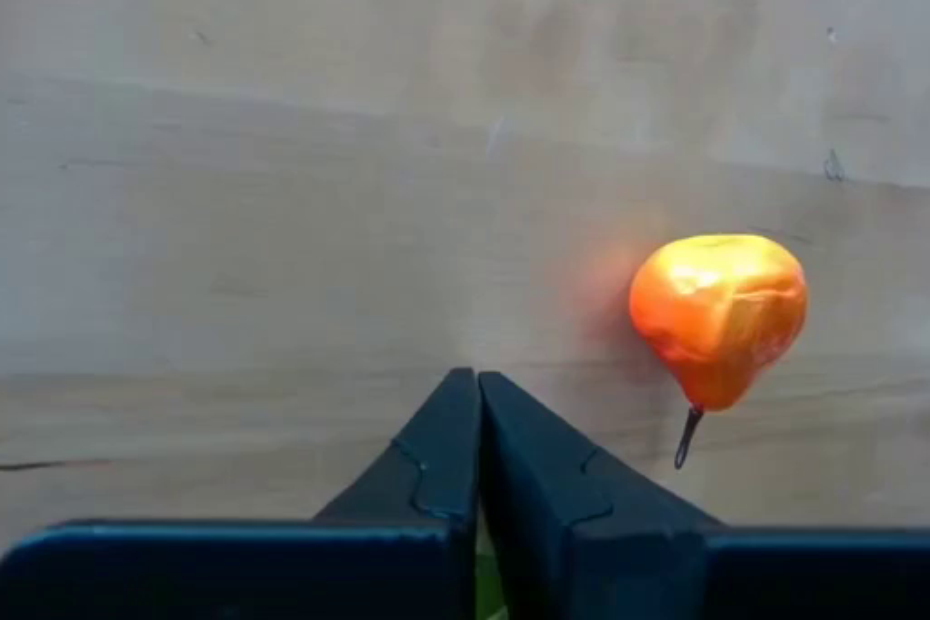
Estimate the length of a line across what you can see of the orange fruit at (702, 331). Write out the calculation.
Actual span ~ 3.0 cm
Edge pixels: (637, 271), (753, 378)
Apparent span = sqrt((753 - 637)**2 + (378 - 271)**2) = 158 px
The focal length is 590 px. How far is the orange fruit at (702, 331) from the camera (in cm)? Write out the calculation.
Distance from the camera = focal length * actual span / apparent span = 590 * 3.0 / 158 = 11.2 cm
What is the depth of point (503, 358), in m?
0.121
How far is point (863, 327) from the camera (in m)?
0.160
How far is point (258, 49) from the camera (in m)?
0.100
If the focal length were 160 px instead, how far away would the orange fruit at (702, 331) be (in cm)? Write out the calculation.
Distance from the camera = focal length * actual span / apparent span = 160 * 3.0 / 158 = 3.0 cm
